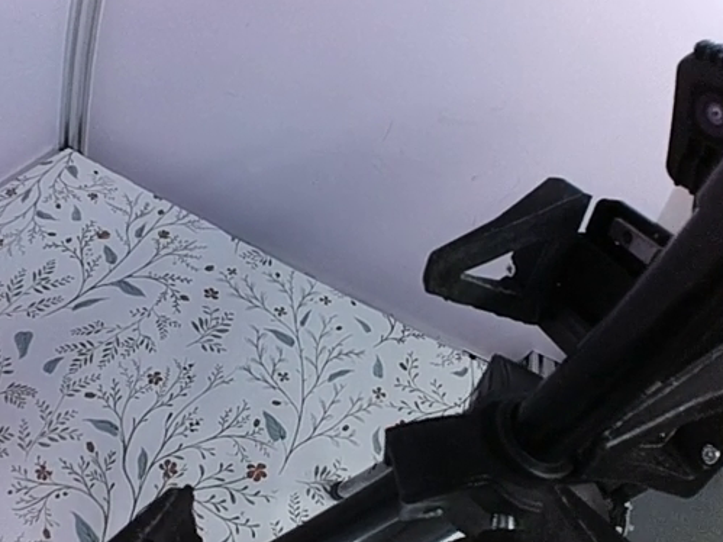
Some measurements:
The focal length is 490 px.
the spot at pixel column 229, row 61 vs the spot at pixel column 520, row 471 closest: The spot at pixel column 520, row 471.
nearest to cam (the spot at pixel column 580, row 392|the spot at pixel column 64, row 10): The spot at pixel column 580, row 392.
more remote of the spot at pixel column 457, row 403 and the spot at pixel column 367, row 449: The spot at pixel column 457, row 403.
